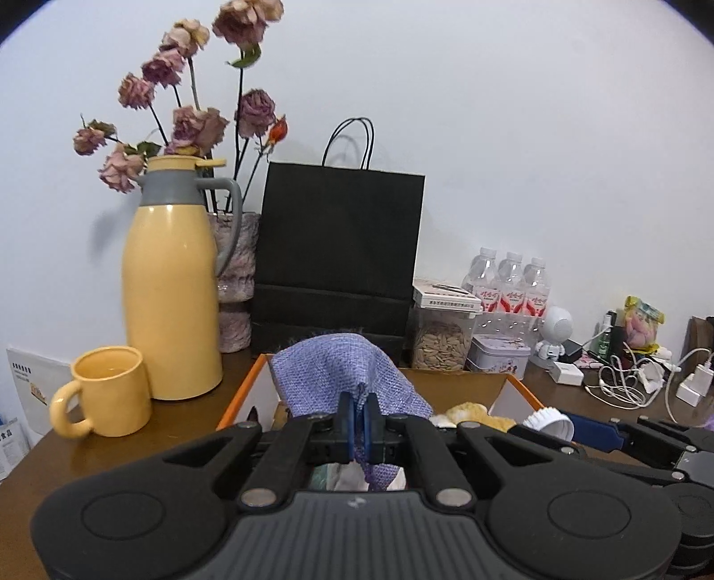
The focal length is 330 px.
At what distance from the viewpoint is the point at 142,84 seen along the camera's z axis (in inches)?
13.15

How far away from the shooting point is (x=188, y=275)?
0.363 m

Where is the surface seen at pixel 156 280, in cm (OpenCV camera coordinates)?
(-23.9, -4.9, 34.0)

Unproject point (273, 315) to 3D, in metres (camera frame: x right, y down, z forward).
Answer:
(-0.140, -0.010, 0.537)

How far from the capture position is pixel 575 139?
1.824 ft

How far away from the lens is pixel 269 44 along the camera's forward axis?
47.8 cm

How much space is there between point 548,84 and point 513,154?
0.230m

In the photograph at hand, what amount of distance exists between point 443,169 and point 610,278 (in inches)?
20.44

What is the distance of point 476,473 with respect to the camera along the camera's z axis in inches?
3.01

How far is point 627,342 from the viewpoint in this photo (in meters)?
0.655

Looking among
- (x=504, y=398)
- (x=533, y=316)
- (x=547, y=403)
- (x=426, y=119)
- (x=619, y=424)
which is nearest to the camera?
(x=619, y=424)

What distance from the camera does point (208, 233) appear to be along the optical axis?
38.9 cm

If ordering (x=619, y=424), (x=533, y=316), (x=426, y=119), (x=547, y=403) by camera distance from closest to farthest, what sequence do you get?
(x=619, y=424), (x=547, y=403), (x=426, y=119), (x=533, y=316)

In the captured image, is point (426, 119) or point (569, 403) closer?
point (569, 403)

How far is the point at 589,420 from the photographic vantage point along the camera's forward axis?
0.549 ft

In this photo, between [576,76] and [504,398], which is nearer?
[504,398]

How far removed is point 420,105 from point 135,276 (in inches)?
22.59

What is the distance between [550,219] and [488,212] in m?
0.160

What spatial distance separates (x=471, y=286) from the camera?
2.021 feet

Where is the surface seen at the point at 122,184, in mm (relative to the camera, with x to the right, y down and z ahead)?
(-331, -194, 349)

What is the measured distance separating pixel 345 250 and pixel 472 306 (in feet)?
0.708

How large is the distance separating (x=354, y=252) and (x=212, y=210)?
26.5cm
